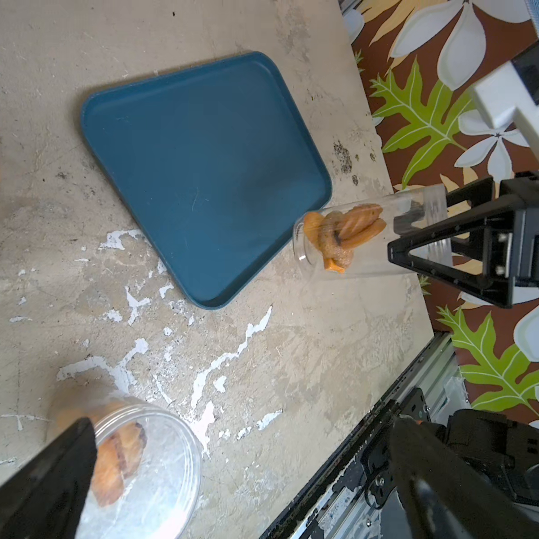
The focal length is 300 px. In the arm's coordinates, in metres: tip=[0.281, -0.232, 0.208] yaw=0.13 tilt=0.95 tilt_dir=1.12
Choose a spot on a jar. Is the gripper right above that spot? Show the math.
Jar: at (353, 237)
Where the gripper would land: (155, 408)
Offset right in the image ~ 0.156 m
Offset up in the image ~ 0.116 m
Image right, in the arm's axes = (cos(yaw), sin(yaw)) = (cos(0.13), sin(0.13)) = (0.992, 0.130)
Image up, in the arm's axes = (-sin(yaw), cos(yaw)) = (-0.130, 0.992)
Move = offset right * image right + offset up * image up = 0.156 * (0.992, 0.130) + 0.116 * (-0.130, 0.992) = (0.140, 0.135) m
Target = tip + move = (0.281, -0.232) + (0.140, 0.135) = (0.421, -0.097) m
Distance to move = sqrt(0.140**2 + 0.135**2) = 0.194 m
Lined up (within 0.02 m)? 0.194 >= 0.02, so no
